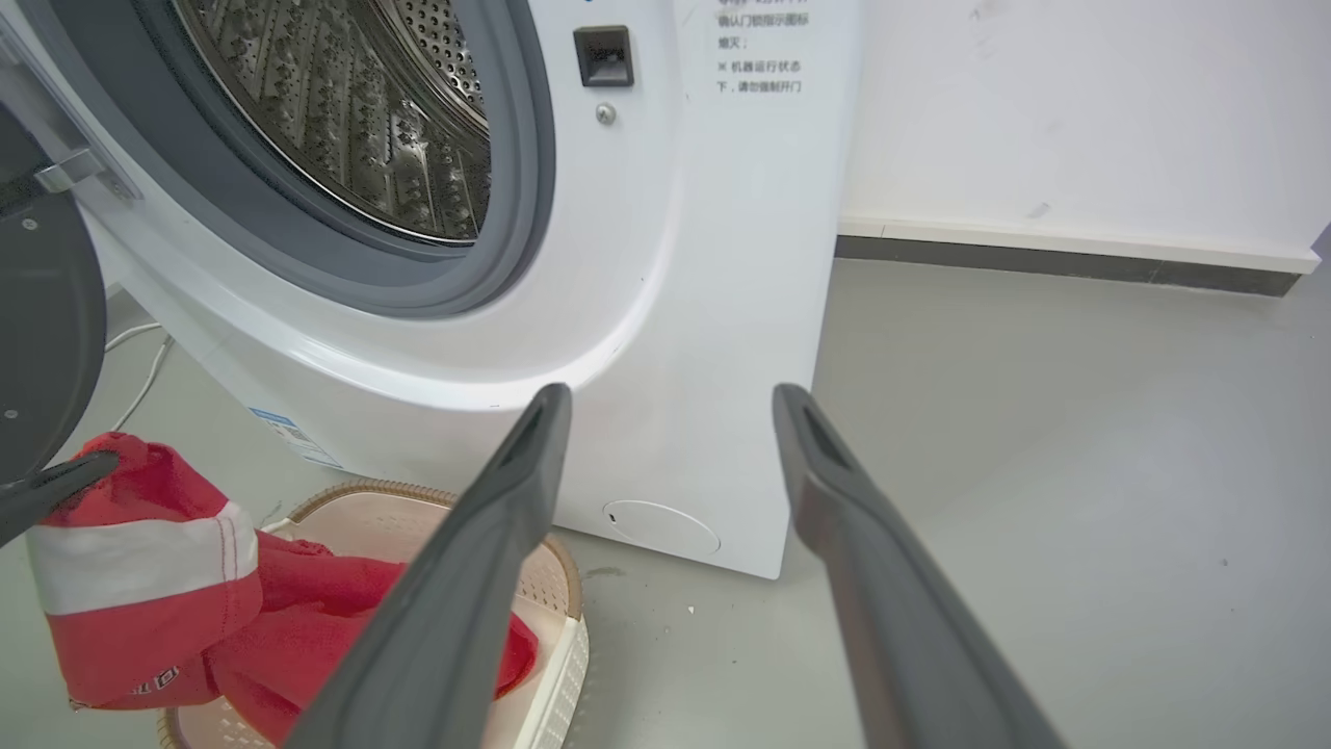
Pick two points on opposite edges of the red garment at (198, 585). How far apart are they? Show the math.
True size ≈ 10.2 cm
Edges: (137, 708), (238, 506)
Apparent size = √((238 − 137)² + (708 − 506)²) = 226 px
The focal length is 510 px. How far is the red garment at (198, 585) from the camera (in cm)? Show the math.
Distance = focal length × true size ÷ apparent size = 510 × 10.2 ÷ 226 = 23.0 cm
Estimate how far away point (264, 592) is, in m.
0.288
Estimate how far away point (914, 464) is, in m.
0.598
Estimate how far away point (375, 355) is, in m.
0.430
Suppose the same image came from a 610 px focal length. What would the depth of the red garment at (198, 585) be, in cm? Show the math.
Distance = focal length × true size ÷ apparent size = 610 × 10.2 ÷ 226 = 27.5 cm
